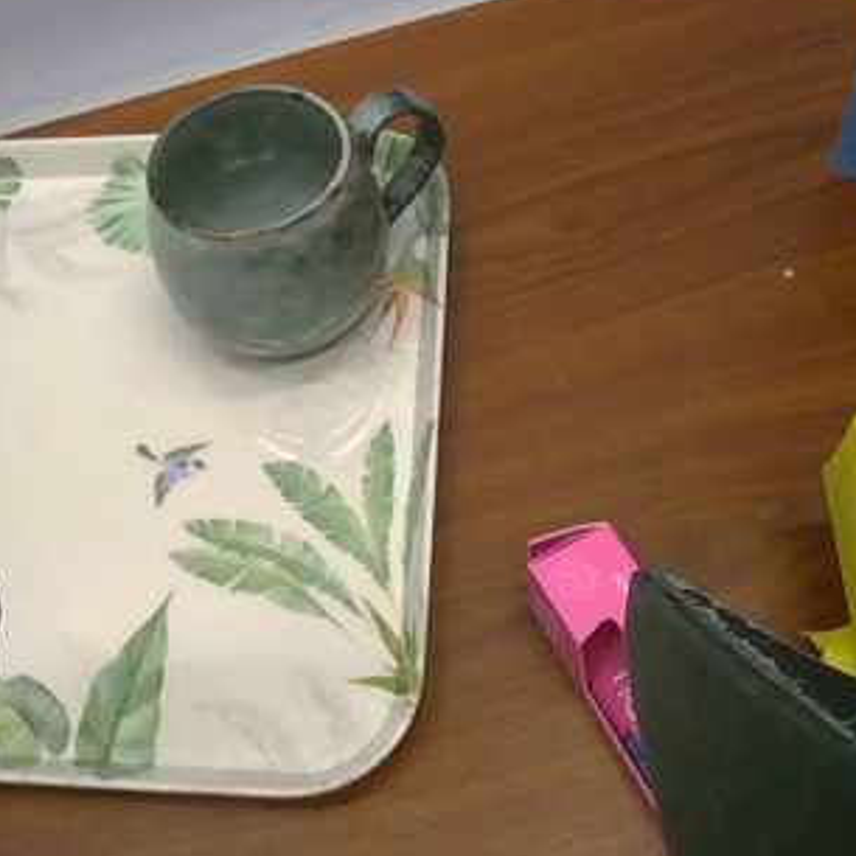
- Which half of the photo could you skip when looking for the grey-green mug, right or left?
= right
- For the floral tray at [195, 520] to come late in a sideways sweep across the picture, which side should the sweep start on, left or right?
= right
